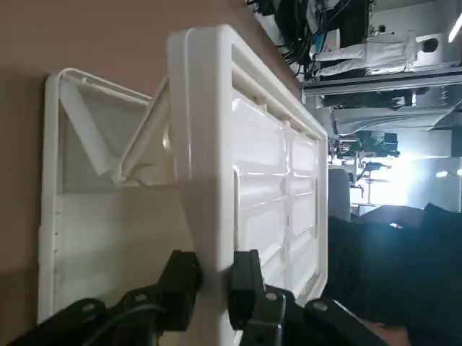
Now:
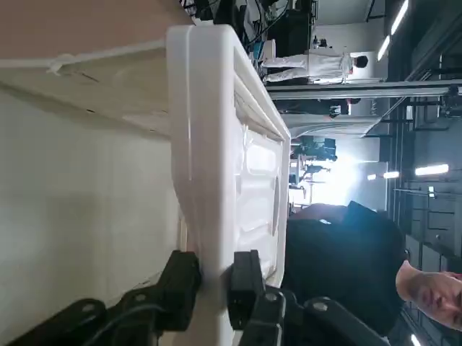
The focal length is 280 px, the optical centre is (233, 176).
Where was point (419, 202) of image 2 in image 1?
out of view
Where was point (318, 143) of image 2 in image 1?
[377, 139]
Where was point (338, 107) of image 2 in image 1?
[402, 98]
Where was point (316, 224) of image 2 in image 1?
[385, 228]
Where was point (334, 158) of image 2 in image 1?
[396, 154]
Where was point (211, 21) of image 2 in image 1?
[273, 15]
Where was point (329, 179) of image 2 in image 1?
[390, 177]
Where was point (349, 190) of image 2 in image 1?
[413, 189]
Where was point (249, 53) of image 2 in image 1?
[310, 46]
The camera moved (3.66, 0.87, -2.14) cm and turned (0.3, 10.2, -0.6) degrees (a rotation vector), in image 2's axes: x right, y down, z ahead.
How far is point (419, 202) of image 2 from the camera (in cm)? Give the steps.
Same point in image 1: out of view, so can't triangulate
Estimated depth ~ 498.5 cm
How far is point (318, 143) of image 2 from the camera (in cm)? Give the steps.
Same point in image 1: (377, 139)
Lens distortion: small
Without the rotation = (377, 139) rotated by (-0.3, -10.2, 0.6) degrees = (319, 144)
Disparity in x = 319 - 318 = 1 px, too small to triangulate
Estimated depth ~ 627.2 cm
